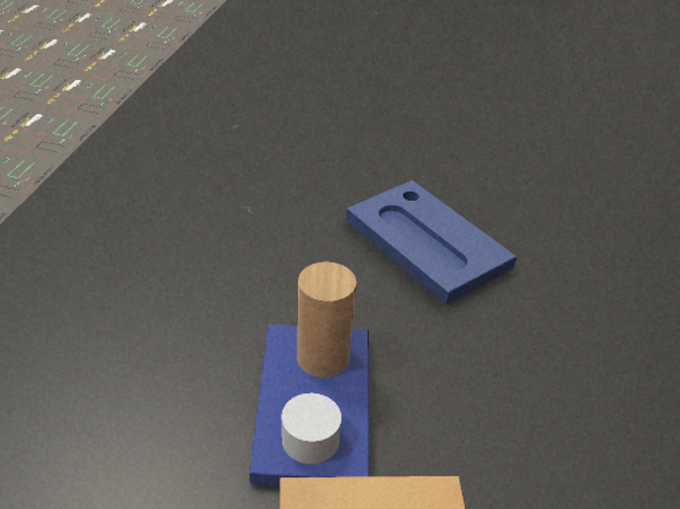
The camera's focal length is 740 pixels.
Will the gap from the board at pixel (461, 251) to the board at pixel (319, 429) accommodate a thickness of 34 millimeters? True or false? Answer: true
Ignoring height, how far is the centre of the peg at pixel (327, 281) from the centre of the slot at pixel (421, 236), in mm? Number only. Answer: 125
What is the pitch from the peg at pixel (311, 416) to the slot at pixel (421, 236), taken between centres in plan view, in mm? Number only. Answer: 177
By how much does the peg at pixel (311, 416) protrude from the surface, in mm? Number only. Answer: 19
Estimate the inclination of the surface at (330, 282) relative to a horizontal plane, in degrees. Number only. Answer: 0
